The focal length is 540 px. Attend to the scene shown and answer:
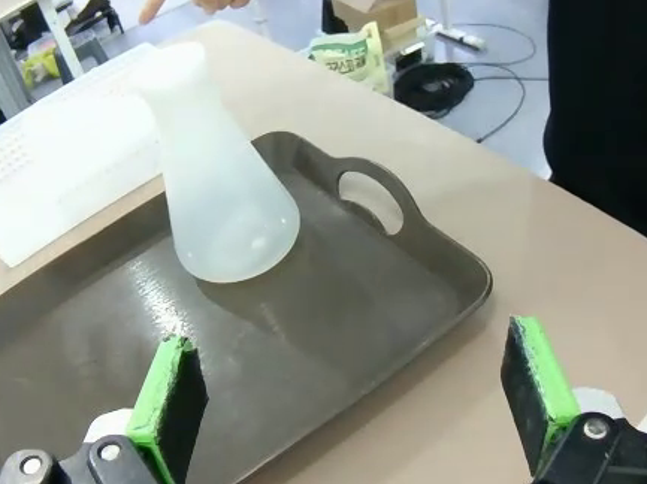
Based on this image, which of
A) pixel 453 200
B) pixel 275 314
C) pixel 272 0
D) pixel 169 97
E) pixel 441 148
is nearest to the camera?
pixel 169 97

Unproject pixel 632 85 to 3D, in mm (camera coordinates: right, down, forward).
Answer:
(237, -118, 356)

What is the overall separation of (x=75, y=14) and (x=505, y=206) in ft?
14.286

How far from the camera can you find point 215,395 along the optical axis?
34.8 centimetres

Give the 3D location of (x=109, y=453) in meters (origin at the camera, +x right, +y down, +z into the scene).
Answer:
(-0.040, 0.040, 0.091)

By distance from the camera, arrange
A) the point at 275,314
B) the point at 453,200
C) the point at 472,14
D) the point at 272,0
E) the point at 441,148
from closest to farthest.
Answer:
the point at 275,314
the point at 453,200
the point at 441,148
the point at 472,14
the point at 272,0

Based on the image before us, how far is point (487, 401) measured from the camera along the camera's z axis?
306mm

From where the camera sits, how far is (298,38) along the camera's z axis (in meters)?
2.927

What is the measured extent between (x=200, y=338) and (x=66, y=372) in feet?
0.393

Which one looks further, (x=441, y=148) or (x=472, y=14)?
(x=472, y=14)

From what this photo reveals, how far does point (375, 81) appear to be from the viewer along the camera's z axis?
2.068 metres

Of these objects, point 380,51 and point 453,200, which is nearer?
point 453,200

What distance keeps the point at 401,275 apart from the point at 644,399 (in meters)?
0.189

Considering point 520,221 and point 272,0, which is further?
point 272,0

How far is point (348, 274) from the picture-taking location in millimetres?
396

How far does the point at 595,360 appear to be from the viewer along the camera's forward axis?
30.3cm

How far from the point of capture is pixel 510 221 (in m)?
0.400

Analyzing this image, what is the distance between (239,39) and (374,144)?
1.278ft

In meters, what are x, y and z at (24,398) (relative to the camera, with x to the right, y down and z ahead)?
(-0.241, 0.127, 0.378)

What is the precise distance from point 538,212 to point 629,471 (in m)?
0.345

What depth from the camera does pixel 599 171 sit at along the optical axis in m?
0.437

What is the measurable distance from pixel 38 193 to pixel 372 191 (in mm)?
320

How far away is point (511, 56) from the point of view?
2.307 m
